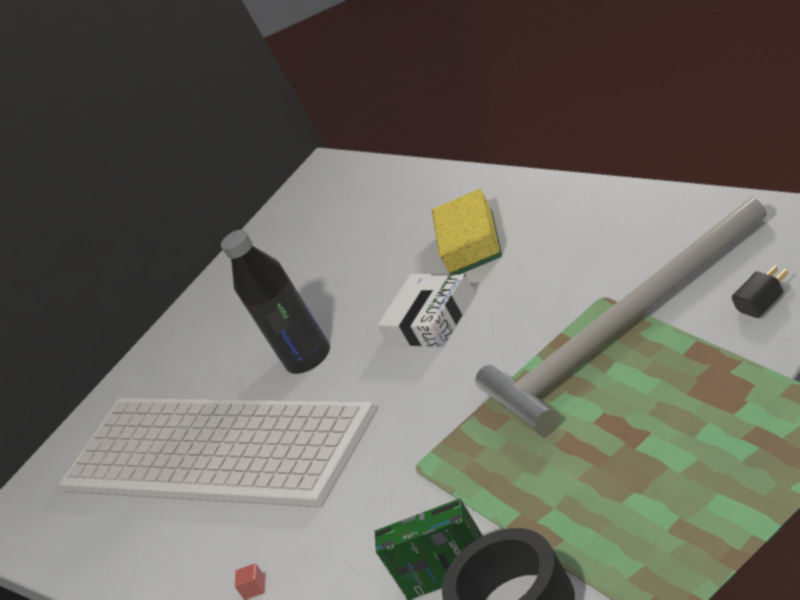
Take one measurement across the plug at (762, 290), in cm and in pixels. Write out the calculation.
Physical size ≈ 3.2 cm
Edge pixels: (750, 278), (774, 301)
Apparent size = √((774 − 750)² + (301 − 278)²) = 33 px
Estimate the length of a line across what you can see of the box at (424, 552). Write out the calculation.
Physical size ≈ 8.8 cm
Edge pixels: (386, 567), (480, 531)
Apparent size = √((480 − 386)² + (567 − 531)²) = 101 px
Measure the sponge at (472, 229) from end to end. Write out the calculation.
Physical size ≈ 6.7 cm
Edge pixels: (437, 245), (494, 221)
Apparent size = √((494 − 437)² + (245 − 221)²) = 62 px
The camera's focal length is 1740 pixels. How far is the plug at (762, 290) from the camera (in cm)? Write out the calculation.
Distance from the camera = focal length × physical size / apparent size = 1740 × 3.2 / 33 = 168.7 cm
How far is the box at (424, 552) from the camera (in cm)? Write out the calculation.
Distance from the camera = focal length × physical size / apparent size = 1740 × 8.8 / 101 = 151.6 cm
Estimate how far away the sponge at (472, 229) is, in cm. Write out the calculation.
Distance from the camera = focal length × physical size / apparent size = 1740 × 6.7 / 62 = 188.0 cm
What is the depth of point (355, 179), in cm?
213.6
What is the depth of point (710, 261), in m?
1.72
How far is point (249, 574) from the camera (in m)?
1.63
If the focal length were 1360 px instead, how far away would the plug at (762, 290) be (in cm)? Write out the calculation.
Distance from the camera = focal length × physical size / apparent size = 1360 × 3.2 / 33 = 131.9 cm
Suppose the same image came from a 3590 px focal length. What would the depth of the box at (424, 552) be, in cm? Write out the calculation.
Distance from the camera = focal length × physical size / apparent size = 3590 × 8.8 / 101 = 312.8 cm
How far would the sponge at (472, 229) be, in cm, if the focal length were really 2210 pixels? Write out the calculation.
Distance from the camera = focal length × physical size / apparent size = 2210 × 6.7 / 62 = 238.8 cm
